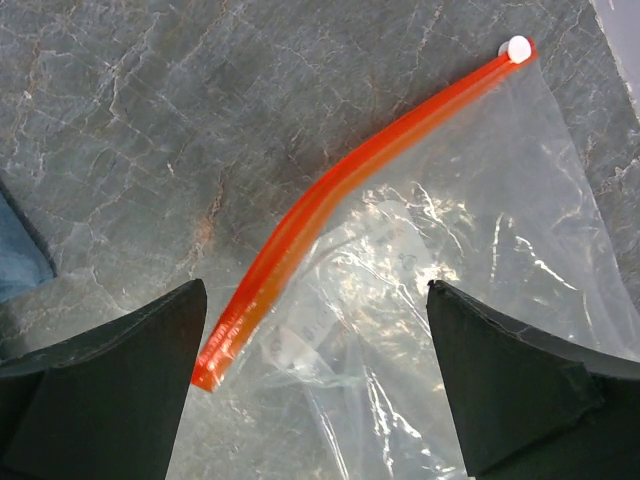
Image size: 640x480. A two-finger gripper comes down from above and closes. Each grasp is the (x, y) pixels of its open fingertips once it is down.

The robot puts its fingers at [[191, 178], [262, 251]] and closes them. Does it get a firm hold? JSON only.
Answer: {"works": false, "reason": "finger_hits_object"}

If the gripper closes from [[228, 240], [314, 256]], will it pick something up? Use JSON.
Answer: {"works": true}

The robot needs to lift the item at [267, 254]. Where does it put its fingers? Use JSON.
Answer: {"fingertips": [[313, 149], [363, 200]]}

